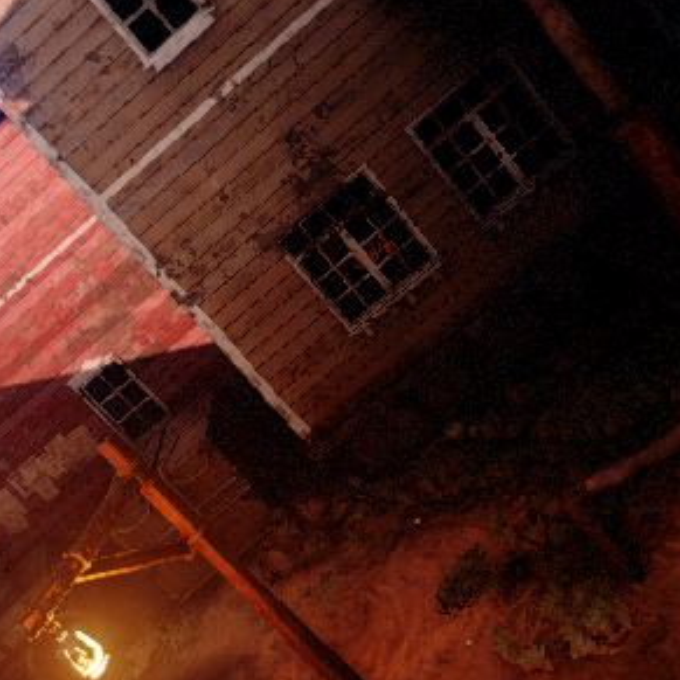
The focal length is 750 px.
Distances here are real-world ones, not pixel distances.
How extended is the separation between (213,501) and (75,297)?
392 centimetres

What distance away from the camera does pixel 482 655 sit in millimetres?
6638

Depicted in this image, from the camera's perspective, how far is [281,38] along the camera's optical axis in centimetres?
809

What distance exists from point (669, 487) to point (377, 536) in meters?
3.50

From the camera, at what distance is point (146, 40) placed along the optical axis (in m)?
8.86

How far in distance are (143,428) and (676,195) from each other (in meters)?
9.33

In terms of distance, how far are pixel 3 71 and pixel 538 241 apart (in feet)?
21.3

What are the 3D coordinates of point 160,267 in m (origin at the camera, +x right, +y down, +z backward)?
(-2.16, -0.88, -8.67)

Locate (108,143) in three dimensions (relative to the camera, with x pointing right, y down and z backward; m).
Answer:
(-2.66, -2.26, -8.20)

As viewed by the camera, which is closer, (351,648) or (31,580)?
(351,648)

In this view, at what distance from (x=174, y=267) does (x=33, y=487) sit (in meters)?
5.93

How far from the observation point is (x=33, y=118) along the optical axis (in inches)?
316

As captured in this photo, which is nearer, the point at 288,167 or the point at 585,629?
the point at 585,629

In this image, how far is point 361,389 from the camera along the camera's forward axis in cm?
944

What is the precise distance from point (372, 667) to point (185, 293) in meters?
4.47

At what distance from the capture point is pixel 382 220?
902 cm

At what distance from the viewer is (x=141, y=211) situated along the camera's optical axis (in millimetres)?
8483

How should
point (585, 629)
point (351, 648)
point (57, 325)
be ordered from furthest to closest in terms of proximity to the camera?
point (57, 325), point (351, 648), point (585, 629)

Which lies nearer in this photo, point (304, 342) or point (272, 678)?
point (272, 678)

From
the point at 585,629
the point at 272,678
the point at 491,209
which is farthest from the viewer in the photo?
the point at 491,209

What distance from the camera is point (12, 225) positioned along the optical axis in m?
11.1

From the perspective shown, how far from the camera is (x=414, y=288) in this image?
29.9ft

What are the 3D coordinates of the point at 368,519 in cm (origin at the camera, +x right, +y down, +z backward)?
(30, 219, -950)
